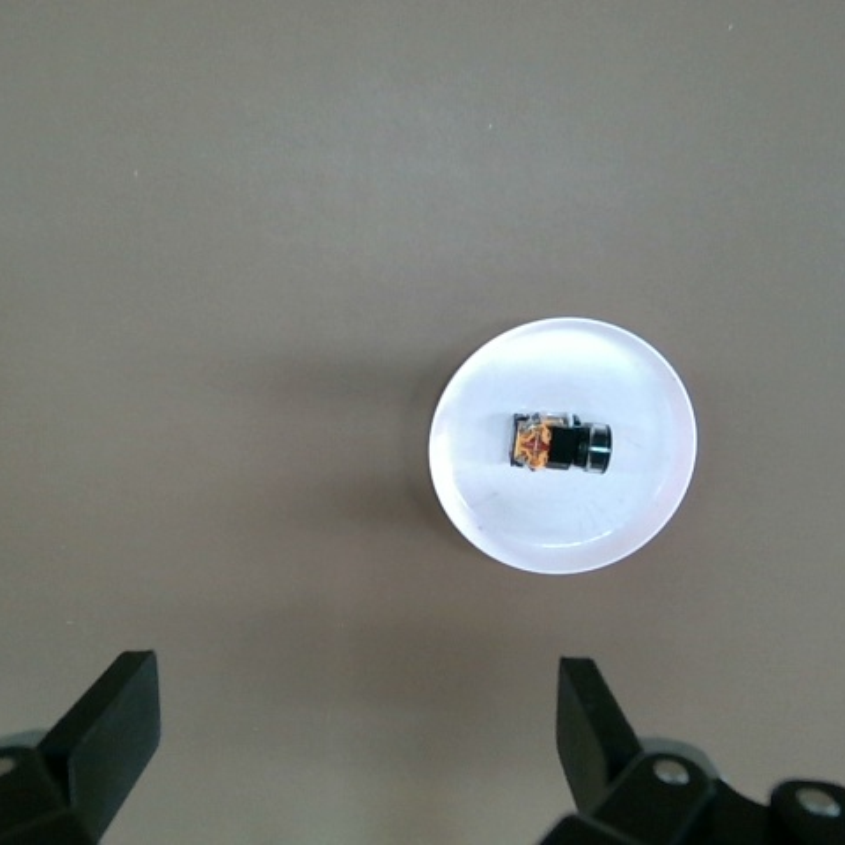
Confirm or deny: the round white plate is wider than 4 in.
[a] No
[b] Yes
[b] Yes

